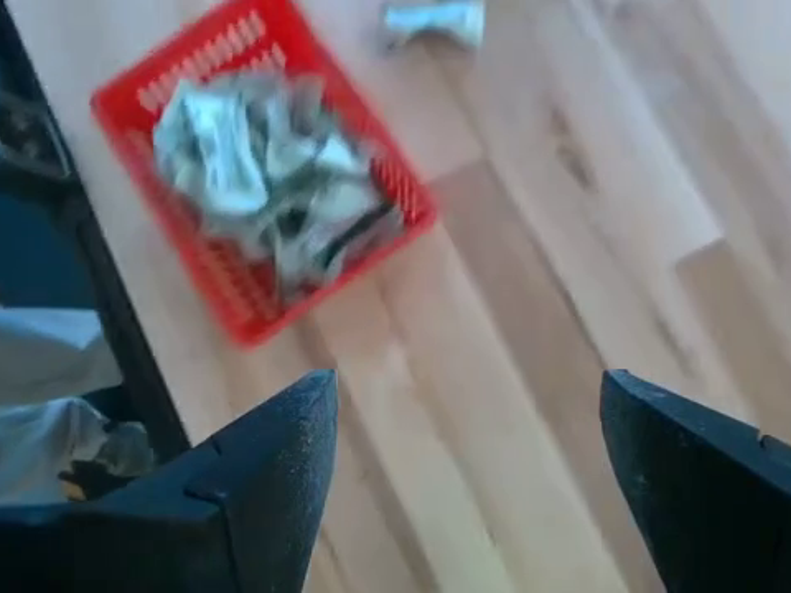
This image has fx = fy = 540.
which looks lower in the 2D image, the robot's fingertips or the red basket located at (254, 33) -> In the 2D image, the robot's fingertips appear lower than the red basket located at (254, 33).
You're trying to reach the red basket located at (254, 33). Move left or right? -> Left for the red basket located at (254, 33).
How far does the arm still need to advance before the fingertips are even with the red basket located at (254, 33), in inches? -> Still 8.5 in.
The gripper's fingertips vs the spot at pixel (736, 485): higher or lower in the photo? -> In the photo, the gripper's fingertips appear higher than the spot at pixel (736, 485).
